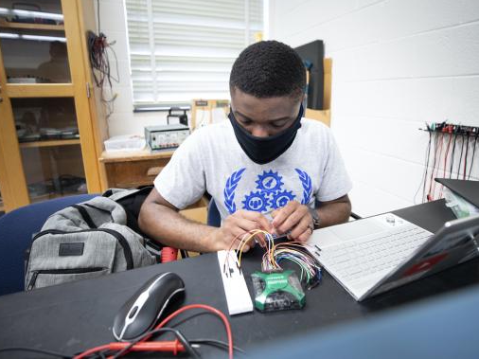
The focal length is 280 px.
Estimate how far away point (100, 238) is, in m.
0.679
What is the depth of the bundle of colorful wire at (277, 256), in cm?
63.7
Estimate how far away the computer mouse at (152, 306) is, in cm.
46.0
